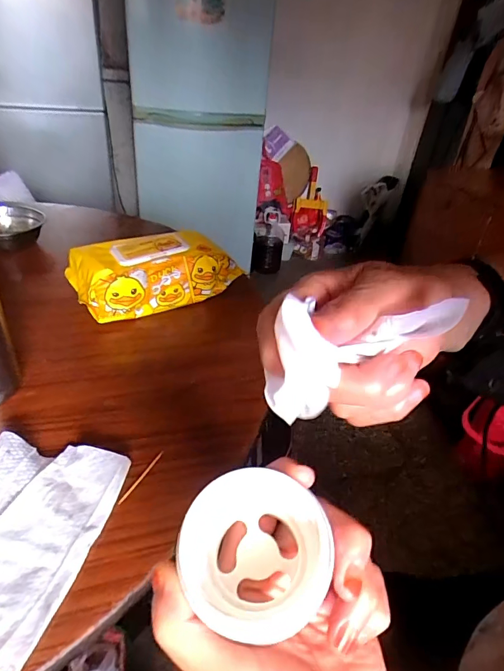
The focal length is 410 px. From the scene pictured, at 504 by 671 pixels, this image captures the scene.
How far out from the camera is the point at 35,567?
275mm

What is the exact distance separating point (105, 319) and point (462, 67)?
6.709ft

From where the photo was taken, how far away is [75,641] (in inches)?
9.72

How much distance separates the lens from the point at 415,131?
85.97 inches

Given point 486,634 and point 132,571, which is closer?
point 132,571

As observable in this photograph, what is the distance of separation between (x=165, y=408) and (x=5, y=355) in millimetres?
159

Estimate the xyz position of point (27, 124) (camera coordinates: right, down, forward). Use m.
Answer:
(-1.001, -0.944, 1.840)

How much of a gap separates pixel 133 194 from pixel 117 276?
185.7 centimetres

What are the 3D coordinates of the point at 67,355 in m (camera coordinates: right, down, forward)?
(-0.205, 0.023, 0.457)

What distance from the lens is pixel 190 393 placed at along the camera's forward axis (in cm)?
42.7

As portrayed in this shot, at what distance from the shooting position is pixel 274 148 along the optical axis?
2270mm

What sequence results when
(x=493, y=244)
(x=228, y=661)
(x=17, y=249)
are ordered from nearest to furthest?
1. (x=228, y=661)
2. (x=17, y=249)
3. (x=493, y=244)

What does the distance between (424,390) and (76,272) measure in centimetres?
45.7

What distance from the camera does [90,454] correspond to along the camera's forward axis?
1.119 feet

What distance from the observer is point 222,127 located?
1.815 meters

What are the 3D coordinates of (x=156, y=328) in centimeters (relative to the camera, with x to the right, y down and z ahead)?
(-12.0, -0.9, 51.8)

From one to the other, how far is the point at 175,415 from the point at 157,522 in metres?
0.112

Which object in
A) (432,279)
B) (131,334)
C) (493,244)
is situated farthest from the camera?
(493,244)

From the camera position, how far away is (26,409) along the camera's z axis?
38.9 cm

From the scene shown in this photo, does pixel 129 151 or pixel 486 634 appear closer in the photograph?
pixel 486 634

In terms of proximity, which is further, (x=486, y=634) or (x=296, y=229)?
(x=296, y=229)

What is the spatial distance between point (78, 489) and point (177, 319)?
264mm

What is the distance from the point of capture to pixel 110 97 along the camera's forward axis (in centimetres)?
215.1
